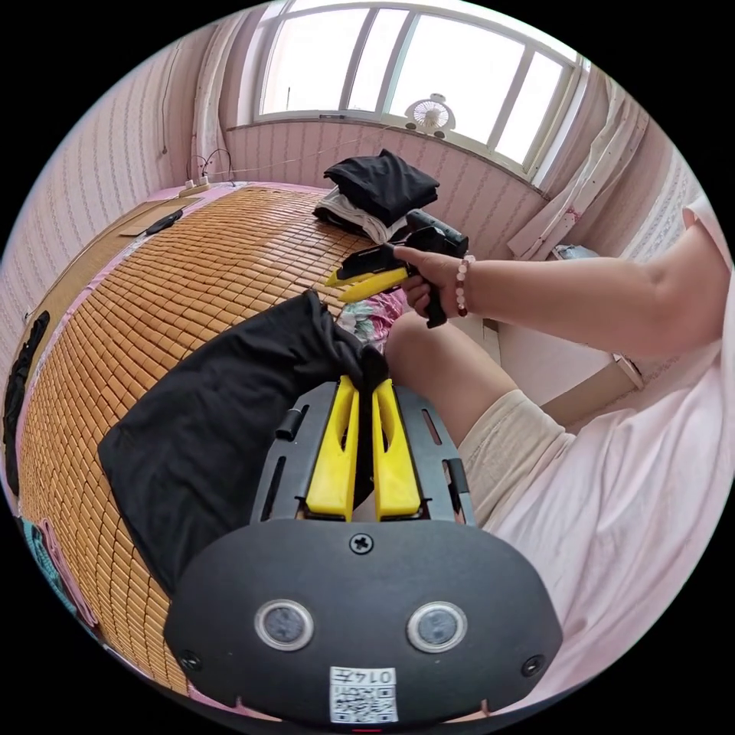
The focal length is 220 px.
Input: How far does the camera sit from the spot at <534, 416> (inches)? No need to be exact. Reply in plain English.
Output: The spot at <534, 416> appears at a camera distance of 8 in.
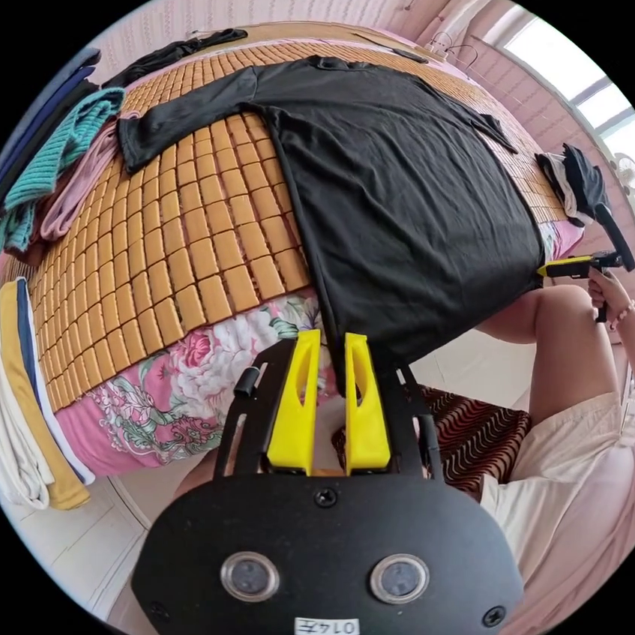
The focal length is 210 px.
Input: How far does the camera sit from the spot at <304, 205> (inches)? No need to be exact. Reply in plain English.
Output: The spot at <304, 205> appears at a camera distance of 8 in.
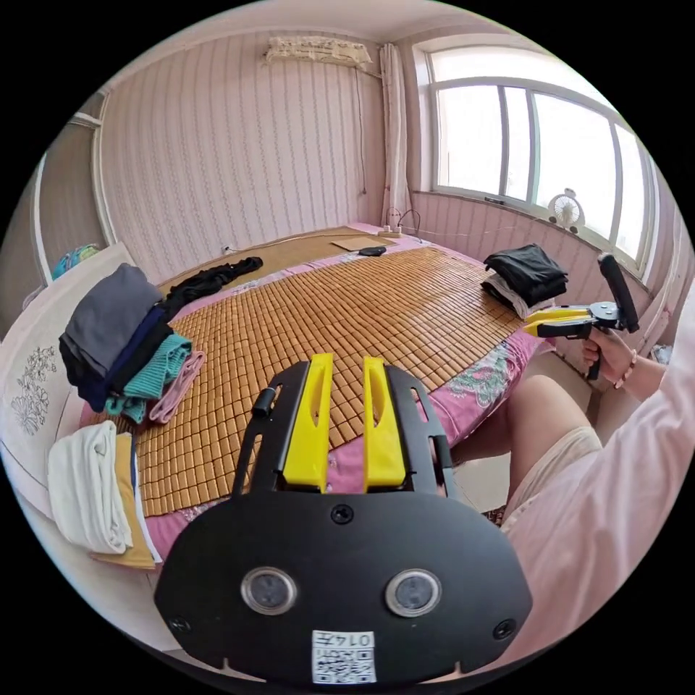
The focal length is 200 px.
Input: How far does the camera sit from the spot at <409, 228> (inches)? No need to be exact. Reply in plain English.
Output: The spot at <409, 228> appears at a camera distance of 76 in.
